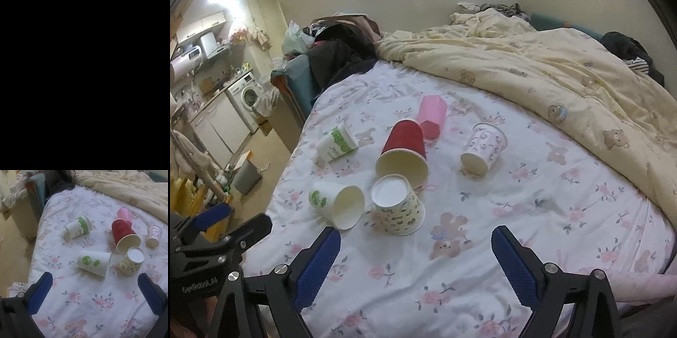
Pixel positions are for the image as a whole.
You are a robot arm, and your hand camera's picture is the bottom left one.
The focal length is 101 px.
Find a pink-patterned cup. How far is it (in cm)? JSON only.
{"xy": [154, 236], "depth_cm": 33.6}
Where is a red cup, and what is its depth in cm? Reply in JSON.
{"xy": [124, 236], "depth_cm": 29.3}
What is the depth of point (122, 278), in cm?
27.8
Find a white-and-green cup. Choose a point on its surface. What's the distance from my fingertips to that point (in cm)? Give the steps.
Where the fingertips would meet: at (94, 270), depth ~ 13.1 cm
White-and-green cup: at (79, 229), depth ~ 35.2 cm
Ahead = object depth - fingertip depth = 35.2 - 13.1 = 22.1 cm
Right of the fingertips ~ -5.6 cm
Down from the fingertips ~ -9.0 cm
Total distance = sqrt(ahead**2 + right**2 + down**2) = sqrt(22.1**2 + (-5.6)**2 + (-9.0)**2) = 24.5 cm
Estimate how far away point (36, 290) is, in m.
0.070
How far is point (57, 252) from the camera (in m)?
0.322
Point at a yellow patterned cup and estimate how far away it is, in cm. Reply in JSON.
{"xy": [132, 263], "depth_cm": 24.6}
